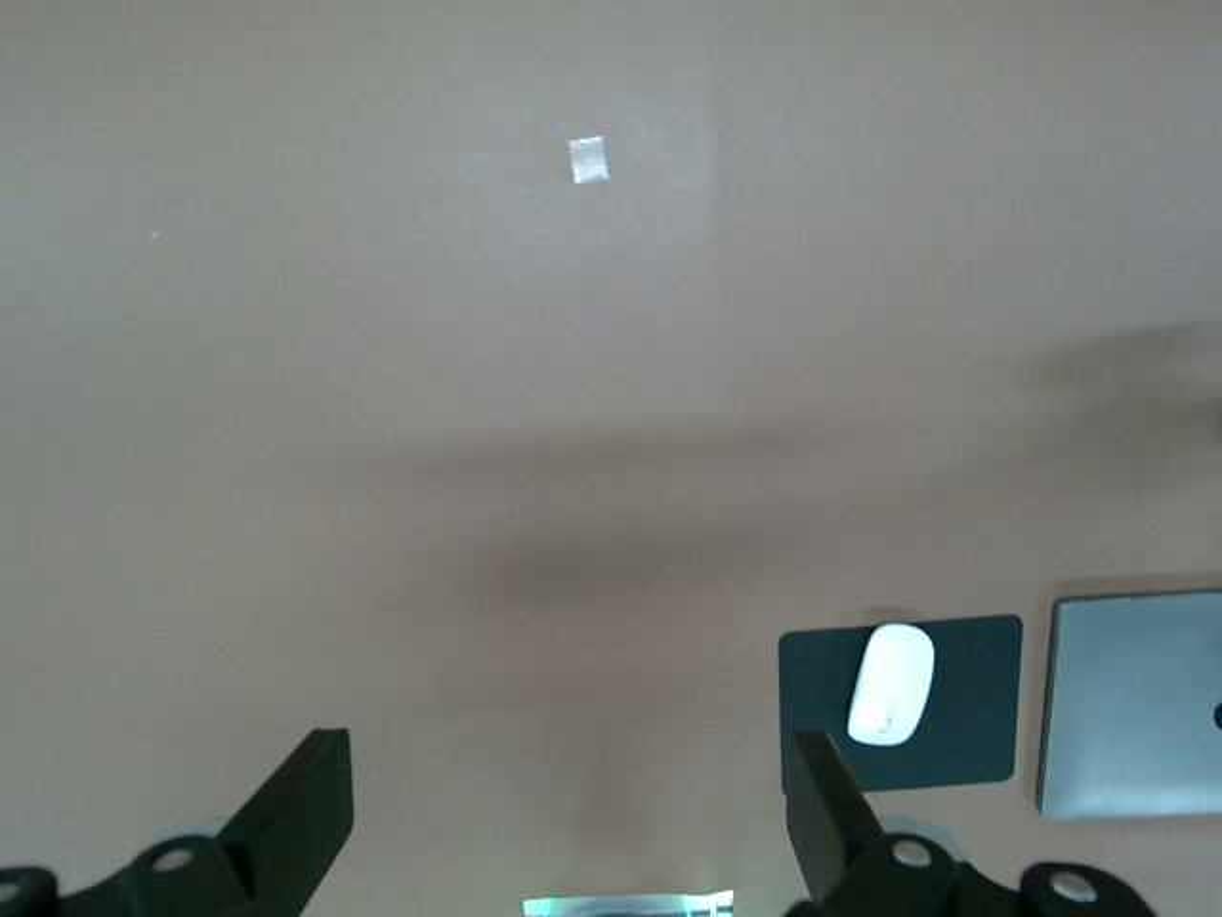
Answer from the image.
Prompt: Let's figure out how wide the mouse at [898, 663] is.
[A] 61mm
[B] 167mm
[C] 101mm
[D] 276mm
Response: [A] 61mm

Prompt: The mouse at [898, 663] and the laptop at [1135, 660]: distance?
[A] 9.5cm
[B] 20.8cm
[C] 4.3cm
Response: [B] 20.8cm

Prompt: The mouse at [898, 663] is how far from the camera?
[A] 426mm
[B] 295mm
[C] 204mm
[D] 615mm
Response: [D] 615mm

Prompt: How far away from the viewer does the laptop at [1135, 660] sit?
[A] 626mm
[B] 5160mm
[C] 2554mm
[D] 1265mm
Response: [A] 626mm

